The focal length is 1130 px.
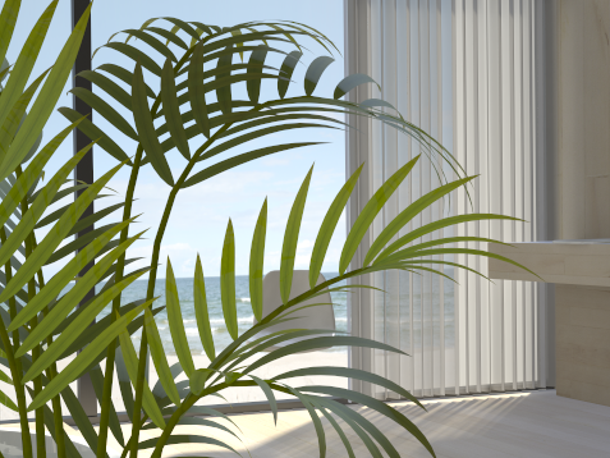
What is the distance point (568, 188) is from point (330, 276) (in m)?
10.1

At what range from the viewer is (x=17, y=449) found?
3.91 m

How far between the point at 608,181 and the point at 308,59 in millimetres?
10515

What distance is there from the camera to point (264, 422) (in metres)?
4.99

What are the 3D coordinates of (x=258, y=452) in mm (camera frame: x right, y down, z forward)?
(-178, 860, 4346)

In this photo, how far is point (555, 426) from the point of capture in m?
4.89

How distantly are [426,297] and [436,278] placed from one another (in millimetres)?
110

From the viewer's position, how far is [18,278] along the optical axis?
1.05 m

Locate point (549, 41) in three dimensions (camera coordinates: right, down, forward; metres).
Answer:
(1.23, -0.95, 5.86)

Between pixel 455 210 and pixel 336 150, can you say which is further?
pixel 336 150

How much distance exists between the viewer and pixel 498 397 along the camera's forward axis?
572cm

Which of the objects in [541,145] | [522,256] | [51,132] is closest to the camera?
[522,256]

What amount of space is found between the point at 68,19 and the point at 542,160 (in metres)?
10.6

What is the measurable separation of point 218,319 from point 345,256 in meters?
14.5

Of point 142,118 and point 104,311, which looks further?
point 104,311

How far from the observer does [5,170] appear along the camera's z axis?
43.7 inches

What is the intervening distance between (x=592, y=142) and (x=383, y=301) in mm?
1328

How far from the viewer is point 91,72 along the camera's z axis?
1.40 m

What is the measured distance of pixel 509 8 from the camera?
5.74m

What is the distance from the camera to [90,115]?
195 inches

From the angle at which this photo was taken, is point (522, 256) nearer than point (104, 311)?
Yes

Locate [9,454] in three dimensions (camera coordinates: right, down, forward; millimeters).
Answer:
(-1043, 798, 3923)

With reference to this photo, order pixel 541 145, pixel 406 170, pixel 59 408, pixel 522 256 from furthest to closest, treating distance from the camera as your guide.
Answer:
1. pixel 541 145
2. pixel 522 256
3. pixel 59 408
4. pixel 406 170
